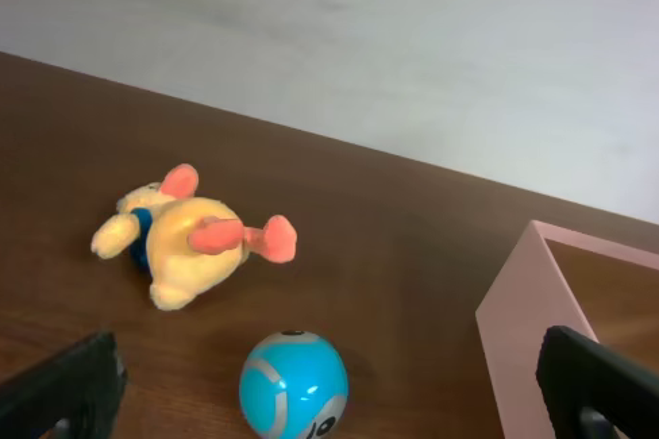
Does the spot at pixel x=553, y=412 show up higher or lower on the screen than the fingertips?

lower

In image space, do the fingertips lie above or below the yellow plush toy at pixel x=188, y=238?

below

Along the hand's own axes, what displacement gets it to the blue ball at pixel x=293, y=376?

left by 2.0 centimetres, down by 10.2 centimetres, forward by 8.4 centimetres

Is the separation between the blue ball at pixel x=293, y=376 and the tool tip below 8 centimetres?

no

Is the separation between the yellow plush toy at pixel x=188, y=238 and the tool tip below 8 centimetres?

no

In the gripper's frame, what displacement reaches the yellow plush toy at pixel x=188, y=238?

left by 8.6 centimetres, down by 6.2 centimetres, forward by 14.9 centimetres

